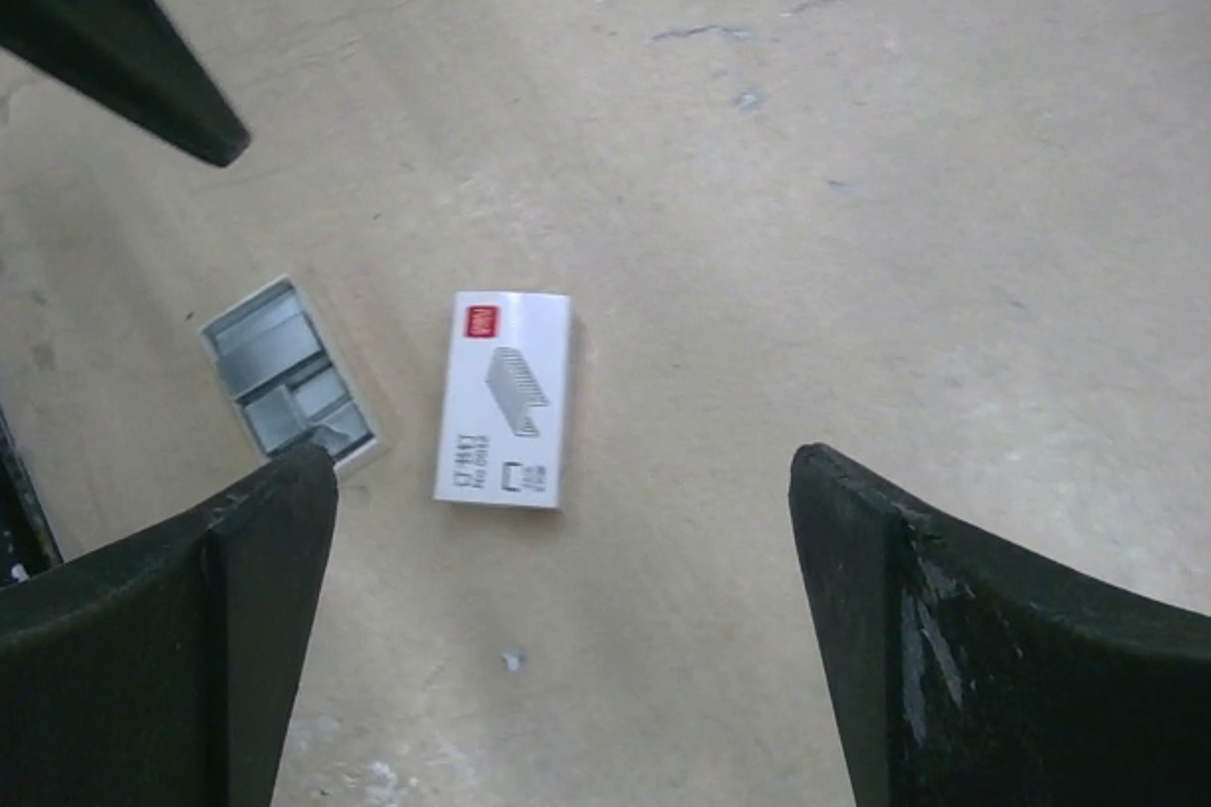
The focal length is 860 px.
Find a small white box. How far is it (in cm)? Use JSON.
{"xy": [510, 328], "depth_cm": 22.0}
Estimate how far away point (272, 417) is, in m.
0.226
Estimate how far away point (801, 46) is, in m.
0.246
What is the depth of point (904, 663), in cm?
10.0
